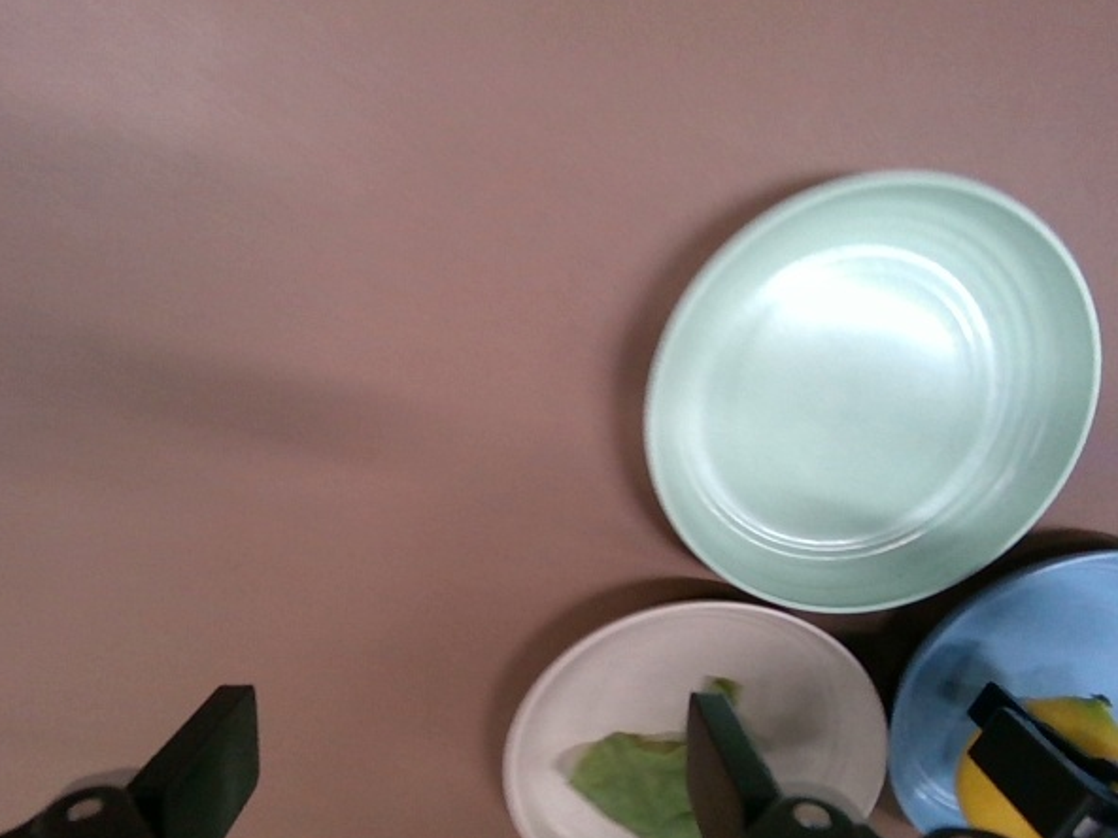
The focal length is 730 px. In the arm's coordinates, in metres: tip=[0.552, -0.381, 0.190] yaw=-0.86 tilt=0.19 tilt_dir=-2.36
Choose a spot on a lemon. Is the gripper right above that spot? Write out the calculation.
Lemon: pixel (1077, 718)
Where the gripper would land: (491, 470)
Gap right in the image ≈ 0.262 m
Gap up in the image ≈ -0.104 m
Image right, in the arm's axes = (cos(yaw), sin(yaw)) = (cos(-0.86), sin(-0.86)) = (0.652, -0.758)
Image up, in the arm's axes = (-sin(yaw), cos(yaw)) = (0.758, 0.652)
Move = gap right * image right + gap up * image up = 0.262 * (0.652, -0.758) + (-0.104) * (0.758, 0.652) = (0.092, -0.266) m
New position = tip + move = (0.552, -0.381) + (0.092, -0.266) = (0.644, -0.647) m
Distance to move = sqrt(0.092^2 + (-0.266)^2) = 0.281 m
Lined up (within 0.02 m)? 0.281 >= 0.02, so no
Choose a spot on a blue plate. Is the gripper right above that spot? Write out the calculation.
Blue plate: pixel (1039, 631)
Where the gripper would land: (491, 470)
Gap right in the image ≈ 0.278 m
Gap up in the image ≈ -0.090 m
Image right, in the arm's axes = (cos(yaw), sin(yaw)) = (cos(-0.86), sin(-0.86)) = (0.652, -0.758)
Image up, in the arm's axes = (-sin(yaw), cos(yaw)) = (0.758, 0.652)
Move = gap right * image right + gap up * image up = 0.278 * (0.652, -0.758) + (-0.090) * (0.758, 0.652) = (0.113, -0.269) m
New position = tip + move = (0.552, -0.381) + (0.113, -0.269) = (0.665, -0.650) m
Distance to move = sqrt(0.113^2 + (-0.269)^2) = 0.292 m
Lined up (within 0.02 m)? 0.292 >= 0.02, so no
